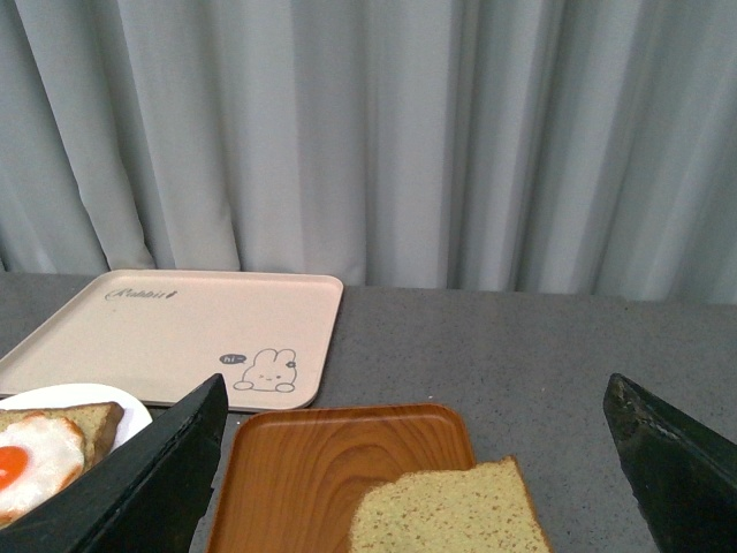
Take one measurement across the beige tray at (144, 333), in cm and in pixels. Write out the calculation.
True size ≈ 37.4 cm
Edges: (32, 333), (328, 345)
Apparent size = sqrt((328 - 32)^2 + (345 - 333)^2) = 296 px
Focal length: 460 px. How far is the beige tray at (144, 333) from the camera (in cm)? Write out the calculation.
Distance from the camera = focal length * true size / apparent size = 460 * 37.4 / 296 = 58.1 cm
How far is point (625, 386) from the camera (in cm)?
9.3
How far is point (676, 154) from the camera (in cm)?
57.6
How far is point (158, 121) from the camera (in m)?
0.556
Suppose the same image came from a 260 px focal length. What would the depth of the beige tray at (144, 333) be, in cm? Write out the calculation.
Distance from the camera = focal length * true size / apparent size = 260 * 37.4 / 296 = 32.9 cm
